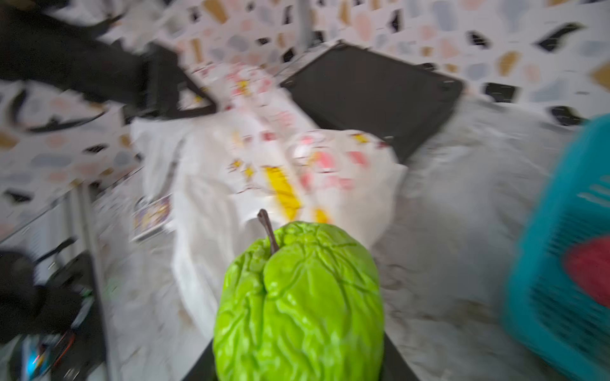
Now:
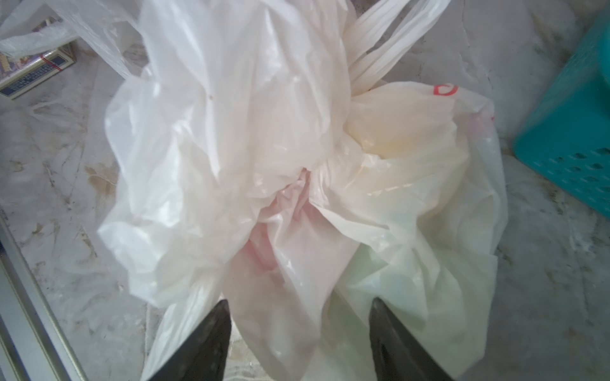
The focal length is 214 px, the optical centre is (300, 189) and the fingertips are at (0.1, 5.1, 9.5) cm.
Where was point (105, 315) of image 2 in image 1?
out of view
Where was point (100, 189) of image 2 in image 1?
[185, 321]
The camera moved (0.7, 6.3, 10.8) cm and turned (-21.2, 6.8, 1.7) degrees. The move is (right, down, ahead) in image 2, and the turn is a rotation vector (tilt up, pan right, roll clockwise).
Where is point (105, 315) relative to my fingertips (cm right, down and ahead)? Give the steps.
In image 1: out of view, so can't triangulate
Depth: about 19.5 cm
Right of the camera: about -17.8 cm
Down from the camera: about 10.8 cm
From the fingertips = (right, down, depth) - fingertips = (-17.8, 10.8, 19.5) - (0.1, 5.1, 9.5) = (-17.9, 5.7, 10.0) cm
Would the fingertips close on that exact spot? no
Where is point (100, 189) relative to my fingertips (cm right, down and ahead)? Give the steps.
In image 1: (185, 321)
Lens distortion: small
Without the rotation = (185, 321) rotated by (21.2, -6.8, -1.7) degrees = (172, 237)
Parallax in x = 172 - 100 = 72 px
Pixels from centre = 172 - 300 = -128 px
Depth = (focal length * move right - pixels from centre * move ahead) / parallax = (214 * 0.7 - (-128) * 10.8) / 72 = (149.8 - (-1382.4)) / 72 = 1532.2 / 72 = 21.3 cm
Right of the camera = (x - centre x) * depth / focal length = (100 - 300) * 21.3 / 214 = -19.9 cm
Down from the camera = (y - centre y) * depth / focal length = (189 - 189) * 21.3 / 214 = 0.0 cm
From the fingertips = (right, down, depth) - fingertips = (-19.9, 0.0, 21.3) - (0.1, 5.1, 9.5) = (-20.0, -5.1, 11.8) cm
Would the fingertips close on that exact spot? no
